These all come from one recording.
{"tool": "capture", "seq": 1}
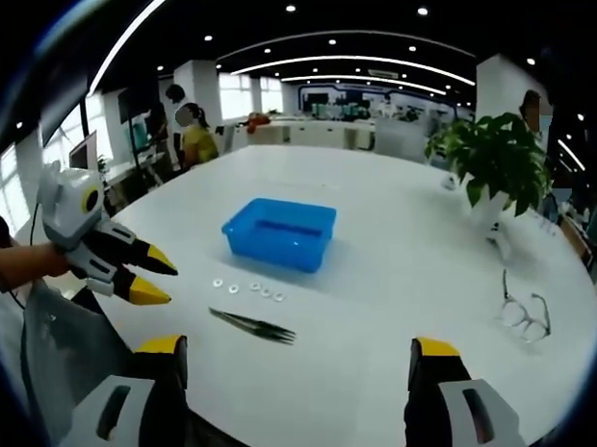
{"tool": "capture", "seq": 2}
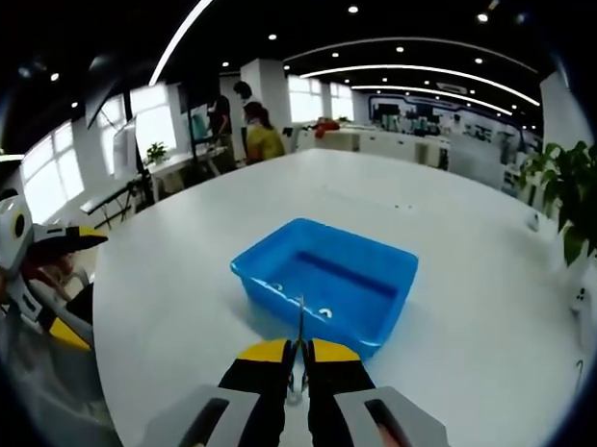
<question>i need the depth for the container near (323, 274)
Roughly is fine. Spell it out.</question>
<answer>Twenty-five centimetres</answer>
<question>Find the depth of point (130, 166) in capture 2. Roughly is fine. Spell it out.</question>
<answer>Fifty-seven centimetres</answer>
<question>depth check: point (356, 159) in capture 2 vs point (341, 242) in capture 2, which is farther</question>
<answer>Point (356, 159) in capture 2</answer>
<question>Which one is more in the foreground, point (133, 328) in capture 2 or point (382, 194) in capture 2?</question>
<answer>Point (133, 328) in capture 2</answer>
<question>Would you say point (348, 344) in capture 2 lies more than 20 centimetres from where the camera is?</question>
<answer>No</answer>
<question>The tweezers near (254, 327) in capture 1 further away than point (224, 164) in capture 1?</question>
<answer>No</answer>
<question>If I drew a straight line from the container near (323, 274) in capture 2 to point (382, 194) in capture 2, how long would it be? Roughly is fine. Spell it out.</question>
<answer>Thirty-two centimetres</answer>
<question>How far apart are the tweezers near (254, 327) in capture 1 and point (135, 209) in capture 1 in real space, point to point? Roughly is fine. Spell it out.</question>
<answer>Sixty-four centimetres</answer>
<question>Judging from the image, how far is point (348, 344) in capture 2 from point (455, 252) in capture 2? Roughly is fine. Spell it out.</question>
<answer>Twenty-six centimetres</answer>
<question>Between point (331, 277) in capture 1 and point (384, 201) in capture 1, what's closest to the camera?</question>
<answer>Point (331, 277) in capture 1</answer>
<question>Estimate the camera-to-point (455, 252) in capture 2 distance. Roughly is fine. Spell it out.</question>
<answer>Twenty-six centimetres</answer>
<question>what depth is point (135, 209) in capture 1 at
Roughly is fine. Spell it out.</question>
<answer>Fifty-five centimetres</answer>
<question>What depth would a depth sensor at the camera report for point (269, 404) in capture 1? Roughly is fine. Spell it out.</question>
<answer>Fourteen centimetres</answer>
